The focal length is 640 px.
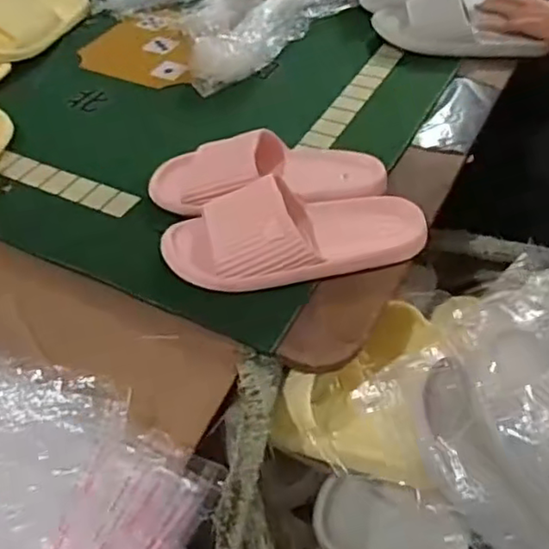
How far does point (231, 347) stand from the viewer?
0.604 metres

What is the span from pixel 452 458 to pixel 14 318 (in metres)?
0.415

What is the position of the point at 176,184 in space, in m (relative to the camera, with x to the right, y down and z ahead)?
(-0.107, -0.100, 0.700)

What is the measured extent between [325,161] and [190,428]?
0.343 m

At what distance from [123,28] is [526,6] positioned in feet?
2.036

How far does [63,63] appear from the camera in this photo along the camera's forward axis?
95.0cm

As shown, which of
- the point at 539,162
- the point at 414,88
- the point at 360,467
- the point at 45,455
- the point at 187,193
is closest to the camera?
the point at 45,455

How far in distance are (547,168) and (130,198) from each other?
2.099 feet

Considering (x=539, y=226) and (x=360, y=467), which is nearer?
(x=360, y=467)

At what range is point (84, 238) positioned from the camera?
66.5 centimetres

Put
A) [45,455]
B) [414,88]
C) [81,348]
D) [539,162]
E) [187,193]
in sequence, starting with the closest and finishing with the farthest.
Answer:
[45,455], [81,348], [187,193], [414,88], [539,162]

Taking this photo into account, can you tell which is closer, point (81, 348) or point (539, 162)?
point (81, 348)

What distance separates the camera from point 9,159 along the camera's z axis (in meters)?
0.777

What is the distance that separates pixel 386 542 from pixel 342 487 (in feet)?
0.177

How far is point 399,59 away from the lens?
902 mm

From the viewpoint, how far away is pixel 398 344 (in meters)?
0.629

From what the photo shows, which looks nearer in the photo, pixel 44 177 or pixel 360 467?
pixel 360 467

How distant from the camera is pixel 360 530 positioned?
533 mm

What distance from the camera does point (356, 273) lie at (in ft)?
2.000

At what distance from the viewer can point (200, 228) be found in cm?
66.0

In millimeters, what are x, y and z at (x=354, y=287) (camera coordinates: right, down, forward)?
(76, 12, 606)

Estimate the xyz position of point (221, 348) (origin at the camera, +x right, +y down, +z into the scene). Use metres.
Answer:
(-0.049, 0.068, 0.605)

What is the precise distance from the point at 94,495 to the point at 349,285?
28.1cm
